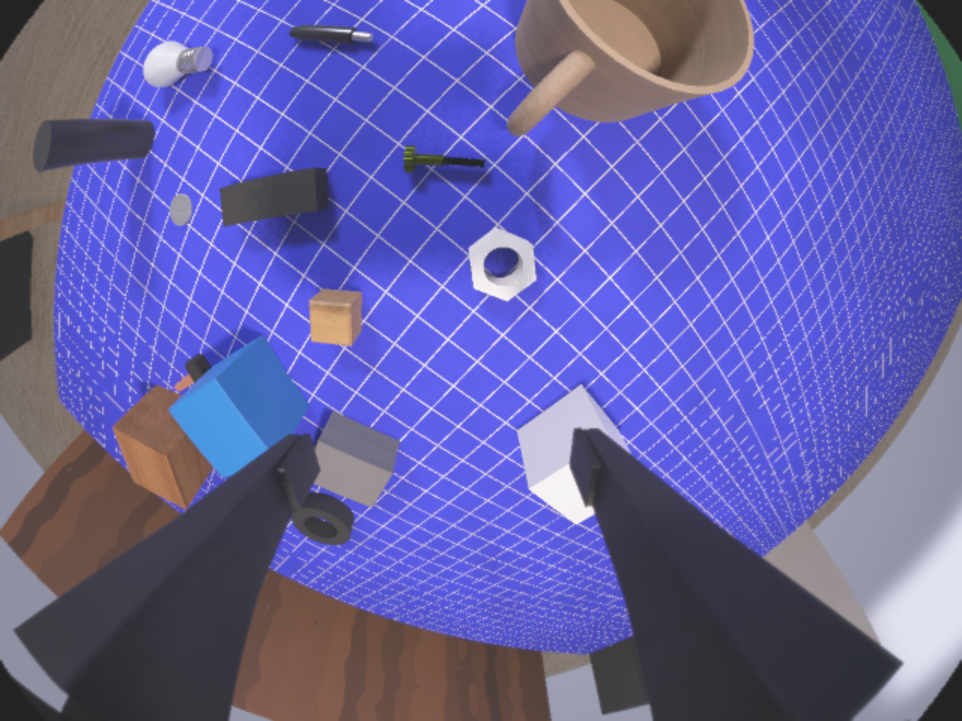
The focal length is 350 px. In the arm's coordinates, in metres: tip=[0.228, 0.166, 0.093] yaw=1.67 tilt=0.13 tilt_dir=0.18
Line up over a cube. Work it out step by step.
Cube: at (241, 407)
Where the gripper would land: (451, 308)
Error right in the picture: about -0.116 m
Error up in the picture: about -0.029 m
Picture right, in the arm's axes = (cos(yaw), sin(yaw)) = (cos(1.67), sin(1.67)) = (-0.099, 0.995)
Picture up, in the arm's axes = (-sin(yaw), cos(yaw)) = (-0.995, -0.099)
Move = error right * picture right + error up * picture up = -0.116 * (-0.099, 0.995) + (-0.029) * (-0.995, -0.099) = (0.040, -0.113) m
Goal = tip + move = (0.228, 0.166) + (0.040, -0.113) = (0.268, 0.053) m
Length of the move = sqrt(0.040^2 + (-0.113)^2) = 0.120 m
Already lined up (within 0.02 m)? 0.120 >= 0.02, so no
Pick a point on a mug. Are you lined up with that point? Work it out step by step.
Mug: at (638, 41)
Where the gripper would land: (451, 308)
Error right in the picture: about 0.108 m
Error up in the picture: about 0.164 m
Picture right, in the arm's axes = (cos(yaw), sin(yaw)) = (cos(1.67), sin(1.67)) = (-0.099, 0.995)
Picture up, in the arm's axes = (-sin(yaw), cos(yaw)) = (-0.995, -0.099)
Move = error right * picture right + error up * picture up = 0.108 * (-0.099, 0.995) + 0.164 * (-0.995, -0.099) = (-0.174, 0.091) m
Goal = tip + move = (0.228, 0.166) + (-0.174, 0.091) = (0.054, 0.257) m
Length of the move = sqrt((-0.174)^2 + 0.091^2) = 0.196 m
Lined up (within 0.02 m)? 0.196 >= 0.02, so no
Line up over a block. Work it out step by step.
Block: at (335, 317)
Where the gripper would land: (451, 308)
Error right in the picture: about -0.060 m
Error up in the picture: about 0.007 m, ignoring height (the point only appears below the landing spot because of the viewpoint)
Picture right, in the arm's axes = (cos(yaw), sin(yaw)) = (cos(1.67), sin(1.67)) = (-0.099, 0.995)
Picture up, in the arm's axes = (-sin(yaw), cos(yaw)) = (-0.995, -0.099)
Move = error right * picture right + error up * picture up = -0.060 * (-0.099, 0.995) + 0.007 * (-0.995, -0.099) = (-0.001, -0.060) m
Goal = tip + move = (0.228, 0.166) + (-0.001, -0.060) = (0.227, 0.106) m
Length of the move = sqrt((-0.001)^2 + (-0.060)^2) = 0.060 m
Already lined up (within 0.02 m)? 0.060 >= 0.02, so no
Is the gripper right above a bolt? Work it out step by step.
Bolt: at (435, 159)
Where the gripper would land: (451, 308)
Error right in the picture: about -0.004 m
Error up in the picture: about 0.083 m
Picture right, in the arm's axes = (cos(yaw), sin(yaw)) = (cos(1.67), sin(1.67)) = (-0.099, 0.995)
Picture up, in the arm's axes = (-sin(yaw), cos(yaw)) = (-0.995, -0.099)
Move = error right * picture right + error up * picture up = -0.004 * (-0.099, 0.995) + 0.083 * (-0.995, -0.099) = (-0.082, -0.012) m
Goal = tip + move = (0.228, 0.166) + (-0.082, -0.012) = (0.146, 0.154) m
Length of the move = sqrt((-0.082)^2 + (-0.012)^2) = 0.083 m
Lined up (within 0.02 m)? 0.083 >= 0.02, so no
